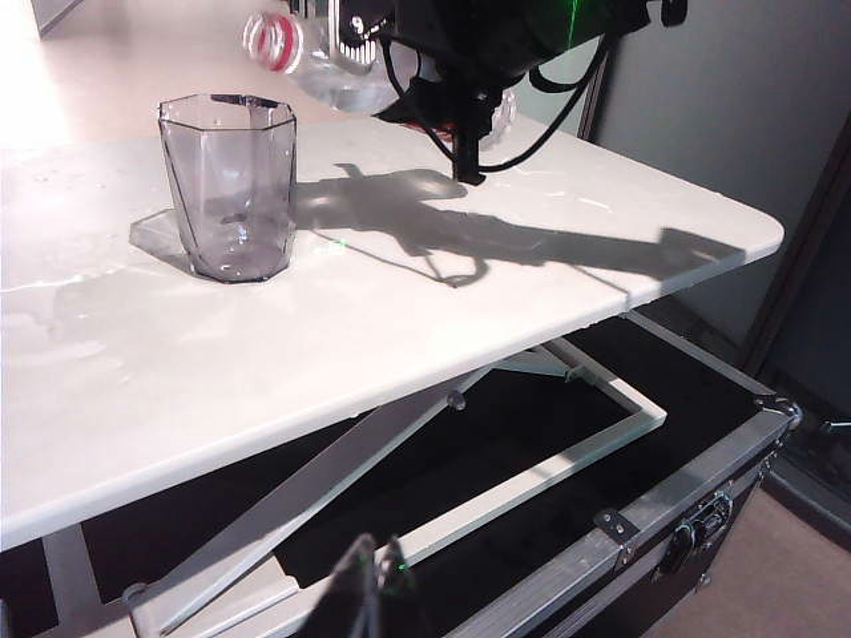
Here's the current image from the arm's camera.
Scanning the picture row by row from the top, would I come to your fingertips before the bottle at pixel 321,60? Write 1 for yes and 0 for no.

0.

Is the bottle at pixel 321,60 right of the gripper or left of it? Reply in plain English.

Aligning the TCP with the bottle at pixel 321,60 requires a shift to the left.

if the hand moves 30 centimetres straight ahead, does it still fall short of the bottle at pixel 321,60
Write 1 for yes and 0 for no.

1

